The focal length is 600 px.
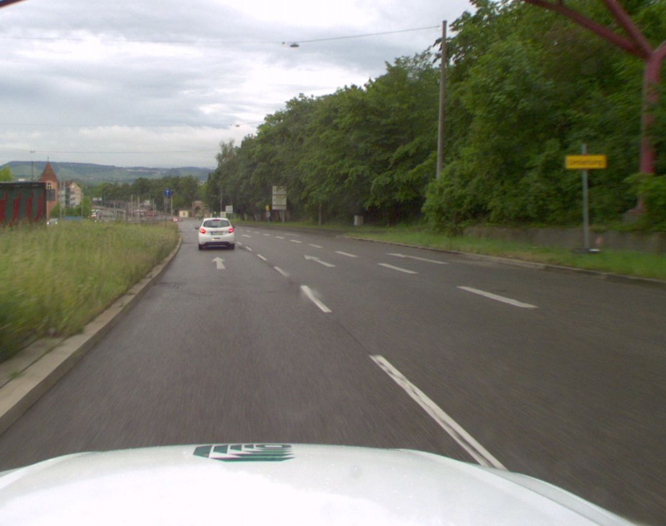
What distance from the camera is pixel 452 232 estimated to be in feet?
92.3

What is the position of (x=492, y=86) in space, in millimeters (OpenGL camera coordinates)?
(5289, 6075, -21458)

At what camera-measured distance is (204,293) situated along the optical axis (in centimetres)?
1201

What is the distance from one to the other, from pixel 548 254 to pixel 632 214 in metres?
2.32

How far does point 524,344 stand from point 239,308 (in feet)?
14.9

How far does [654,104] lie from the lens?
16507 mm

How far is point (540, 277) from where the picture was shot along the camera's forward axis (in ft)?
48.5

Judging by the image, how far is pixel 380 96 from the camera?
44786mm

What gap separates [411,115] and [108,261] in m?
31.9

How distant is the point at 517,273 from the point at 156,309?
9.60 m

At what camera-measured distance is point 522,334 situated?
819cm

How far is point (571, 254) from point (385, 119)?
27.3m

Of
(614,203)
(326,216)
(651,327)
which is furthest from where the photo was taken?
(326,216)

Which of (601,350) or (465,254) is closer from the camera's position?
(601,350)

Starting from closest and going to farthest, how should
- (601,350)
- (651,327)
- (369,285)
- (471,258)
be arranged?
(601,350) → (651,327) → (369,285) → (471,258)

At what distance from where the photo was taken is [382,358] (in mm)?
6782

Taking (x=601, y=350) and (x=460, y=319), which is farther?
(x=460, y=319)

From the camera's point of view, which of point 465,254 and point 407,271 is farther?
point 465,254

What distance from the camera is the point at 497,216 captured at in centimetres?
2393

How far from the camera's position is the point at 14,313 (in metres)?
5.60

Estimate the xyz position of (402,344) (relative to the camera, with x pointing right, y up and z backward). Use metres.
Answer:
(0.76, -0.94, -7.54)

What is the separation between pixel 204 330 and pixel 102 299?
1978 mm

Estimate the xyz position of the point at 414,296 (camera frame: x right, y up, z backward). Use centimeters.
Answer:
(139, -59, -1158)
